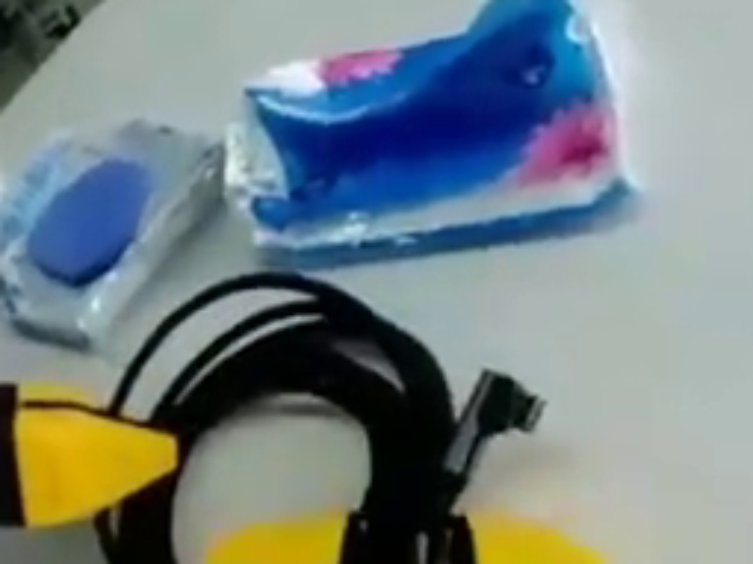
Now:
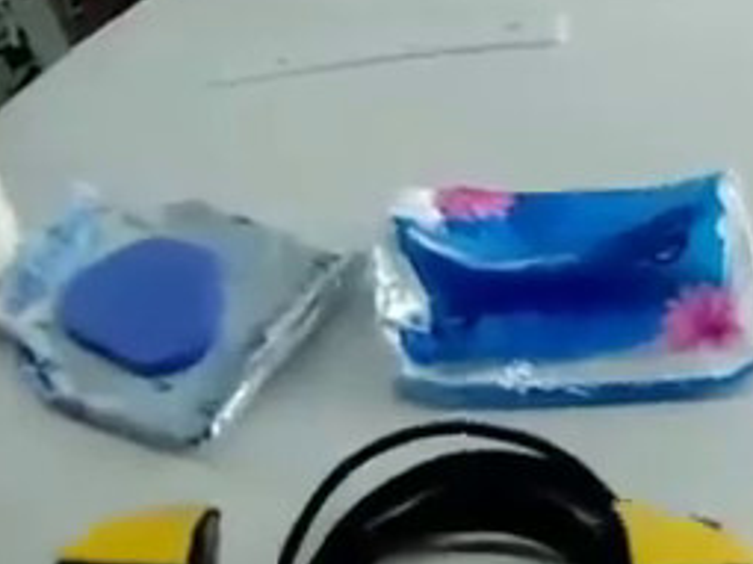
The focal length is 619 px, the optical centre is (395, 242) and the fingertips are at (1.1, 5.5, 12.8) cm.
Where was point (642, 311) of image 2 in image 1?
[507, 143]
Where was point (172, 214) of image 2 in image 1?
[120, 137]
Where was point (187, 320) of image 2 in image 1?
[111, 229]
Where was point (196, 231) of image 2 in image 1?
[134, 149]
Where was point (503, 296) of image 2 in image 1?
[361, 150]
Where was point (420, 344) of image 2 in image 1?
[277, 210]
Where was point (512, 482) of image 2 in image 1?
[311, 337]
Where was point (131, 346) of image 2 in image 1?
[69, 263]
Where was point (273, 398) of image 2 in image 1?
[163, 288]
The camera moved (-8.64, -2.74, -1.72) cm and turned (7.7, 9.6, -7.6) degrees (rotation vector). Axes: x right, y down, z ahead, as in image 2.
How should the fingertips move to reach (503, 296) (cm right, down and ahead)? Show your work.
Same point in image 1: (361, 150)
Lens distortion: small
With the camera's turn undone = (361, 150) rotated by (-7.7, -9.6, 7.6) degrees = (263, 222)
Disparity in x = 263 - 503 = -240 px
Pixels from centre = 263 - 395 = -132 px
Depth = (focal length · move right - pixels from centre · move ahead) / disparity = (619 · (-8.64) - (-132) · (-1.72)) / (-240) = (-5348.16 - 227.04) / (-240) = -5575.2 / (-240) = 23.2 cm
Right of the camera = (x - centre x) · depth / focal length = (503 - 395) · 23.2 / 619 = 4.0 cm
Down from the camera = (y - centre y) · depth / focal length = (296 - 242) · 23.2 / 619 = 2.0 cm
From the fingertips = (right, down, depth) - fingertips = (4.0, 2.0, 23.2) - (1.1, 5.5, 12.8) = (2.9, -3.5, 10.4) cm
Between the fingers? no
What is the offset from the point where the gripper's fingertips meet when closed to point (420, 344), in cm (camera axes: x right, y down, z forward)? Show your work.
Same point in image 1: (277, 210)
Lens distortion: small
With the camera's turn undone = (277, 210) rotated by (-7.7, -9.6, 7.6) degrees = (165, 271)
Disparity in x = 165 - 420 = -255 px
Pixels from centre = 165 - 395 = -230 px
Depth = (focal length · move right - pixels from centre · move ahead) / disparity = (619 · (-8.64) - (-230) · (-1.72)) / (-255) = (-5348.16 - 395.6) / (-255) = -5743.76 / (-255) = 22.5 cm
Right of the camera = (x - centre x) · depth / focal length = (420 - 395) · 22.5 / 619 = 0.9 cm
Down from the camera = (y - centre y) · depth / focal length = (344 - 242) · 22.5 / 619 = 3.7 cm
From the fingertips = (right, down, depth) - fingertips = (0.9, 3.7, 22.5) - (1.1, 5.5, 12.8) = (-0.2, -1.8, 9.7) cm
Between the fingers? no
